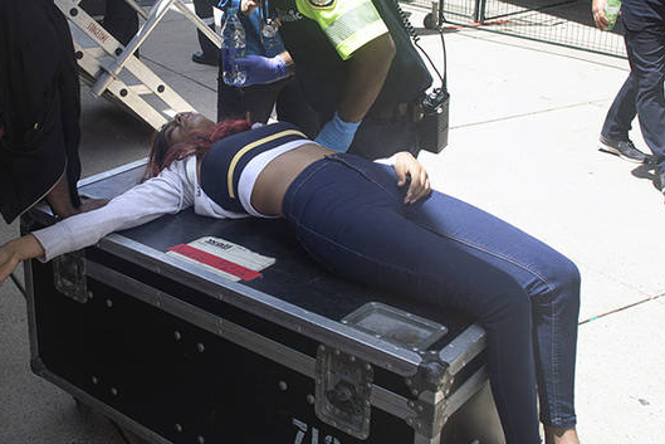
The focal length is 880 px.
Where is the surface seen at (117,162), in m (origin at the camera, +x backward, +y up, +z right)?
(-5.68, 0.39, -1.41)

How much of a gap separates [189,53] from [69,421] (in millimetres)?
6268

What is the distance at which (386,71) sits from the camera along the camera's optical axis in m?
2.78

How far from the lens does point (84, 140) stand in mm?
6208

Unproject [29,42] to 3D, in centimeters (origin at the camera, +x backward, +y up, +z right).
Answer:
(-242, 51, -86)

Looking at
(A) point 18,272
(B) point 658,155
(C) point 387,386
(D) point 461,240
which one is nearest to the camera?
(C) point 387,386

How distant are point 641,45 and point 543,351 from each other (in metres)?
3.36

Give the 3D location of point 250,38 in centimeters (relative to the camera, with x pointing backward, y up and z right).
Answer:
(-425, 89, -40)

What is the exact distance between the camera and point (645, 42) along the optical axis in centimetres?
527

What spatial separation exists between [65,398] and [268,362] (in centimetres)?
122

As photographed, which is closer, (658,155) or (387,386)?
(387,386)

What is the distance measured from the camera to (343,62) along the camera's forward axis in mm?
2861

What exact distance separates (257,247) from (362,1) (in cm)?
81

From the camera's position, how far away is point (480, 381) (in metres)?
2.29

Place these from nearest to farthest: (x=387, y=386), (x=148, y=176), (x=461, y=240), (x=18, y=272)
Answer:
1. (x=387, y=386)
2. (x=461, y=240)
3. (x=148, y=176)
4. (x=18, y=272)

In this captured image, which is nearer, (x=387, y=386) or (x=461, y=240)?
(x=387, y=386)

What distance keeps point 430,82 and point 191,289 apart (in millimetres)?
1202

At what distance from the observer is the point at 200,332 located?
8.02 ft

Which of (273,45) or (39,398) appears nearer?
(39,398)

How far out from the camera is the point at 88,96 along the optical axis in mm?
7514

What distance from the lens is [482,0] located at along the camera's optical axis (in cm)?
1054

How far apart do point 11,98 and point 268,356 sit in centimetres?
104

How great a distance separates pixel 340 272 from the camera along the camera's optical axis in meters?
2.46
